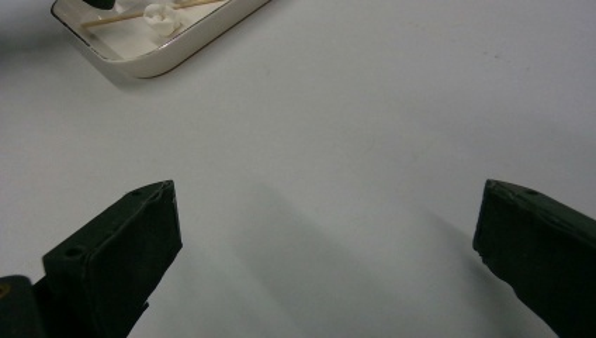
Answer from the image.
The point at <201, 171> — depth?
14.1 centimeters

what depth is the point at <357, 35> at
17.7 centimeters

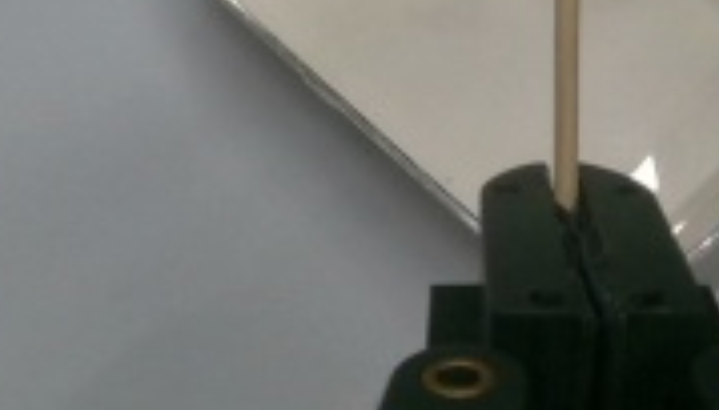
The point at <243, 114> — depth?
19.7 centimeters

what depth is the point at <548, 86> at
19.3 centimeters

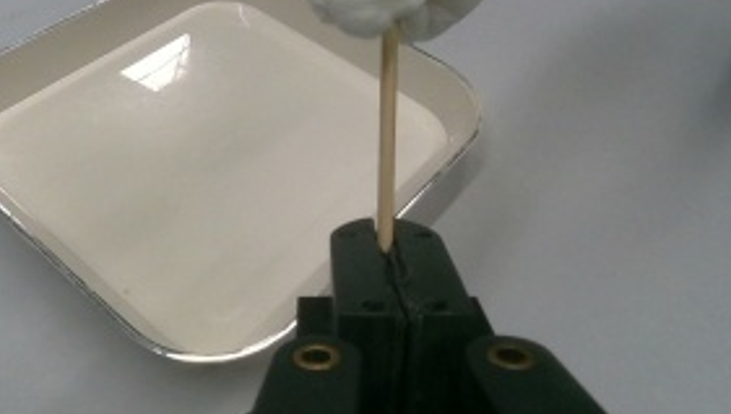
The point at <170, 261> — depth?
17.3 centimeters

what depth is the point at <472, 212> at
20.5 centimeters

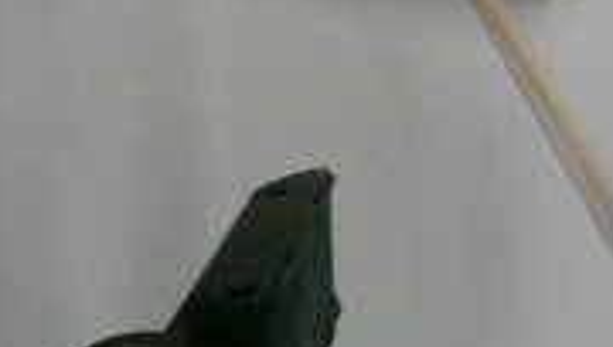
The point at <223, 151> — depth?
17.1 centimeters

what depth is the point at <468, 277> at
21.5 centimeters

